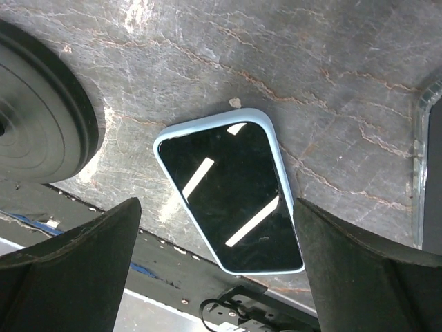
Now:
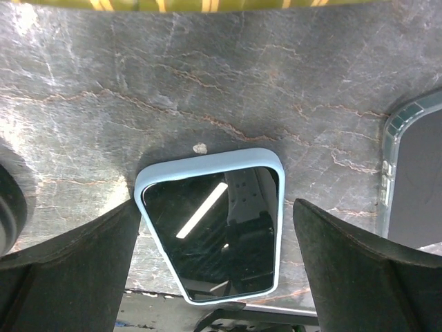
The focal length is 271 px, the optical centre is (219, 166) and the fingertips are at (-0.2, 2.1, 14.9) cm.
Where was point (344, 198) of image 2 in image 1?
[373, 181]
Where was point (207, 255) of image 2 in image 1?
[226, 217]
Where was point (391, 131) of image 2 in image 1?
[421, 105]
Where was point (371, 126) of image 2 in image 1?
[402, 101]
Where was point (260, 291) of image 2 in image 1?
[288, 269]
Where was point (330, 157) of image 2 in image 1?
[358, 130]
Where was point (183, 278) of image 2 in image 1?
[210, 239]
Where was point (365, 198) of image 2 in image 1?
[398, 186]
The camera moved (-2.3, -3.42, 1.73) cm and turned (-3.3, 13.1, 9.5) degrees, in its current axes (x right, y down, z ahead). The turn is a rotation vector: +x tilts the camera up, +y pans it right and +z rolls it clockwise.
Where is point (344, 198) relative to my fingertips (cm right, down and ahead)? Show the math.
In image 1: (373, 181)
Lens distortion: small
Without the rotation = (373, 181) rotated by (3.3, -13.1, -9.5) degrees = (299, 146)
Parallax in y = 146 - 198 = -52 px
Pixels from centre = 146 - 166 = -20 px
Depth = (focal length * move down - pixels from centre * move ahead) / parallax = (271 * (-3.42) - (-20) * 1.73) / (-52) = (-926.82 - (-34.6)) / (-52) = -892.22 / (-52) = 17.2 cm
Right of the camera = (x - centre x) * depth / focal length = (344 - 219) * 17.2 / 271 = 7.9 cm
Down from the camera = (y - centre y) * depth / focal length = (198 - 166) * 17.2 / 271 = 2.0 cm
From the fingertips = (right, down, depth) - fingertips = (7.9, 2.0, 17.2) - (-0.2, 2.1, 14.9) = (8.1, -0.1, 2.3) cm
Between the fingers? no
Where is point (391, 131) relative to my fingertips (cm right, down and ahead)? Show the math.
In image 1: (421, 105)
Lens distortion: small
Without the rotation = (421, 105) rotated by (3.3, -13.1, -9.5) degrees = (328, 73)
Parallax in x = 328 - 391 = -63 px
Pixels from centre = 328 - 219 = 109 px
Depth = (focal length * move right - pixels from centre * move ahead) / parallax = (271 * (-2.3) - 109 * 1.73) / (-63) = (-623.3 - 188.57) / (-63) = -811.87 / (-63) = 12.9 cm
Right of the camera = (x - centre x) * depth / focal length = (391 - 219) * 12.9 / 271 = 8.2 cm
Down from the camera = (y - centre y) * depth / focal length = (131 - 166) * 12.9 / 271 = -1.7 cm
From the fingertips = (right, down, depth) - fingertips = (8.2, -1.7, 12.9) - (-0.2, 2.1, 14.9) = (8.4, -3.8, -2.0) cm
Between the fingers? no
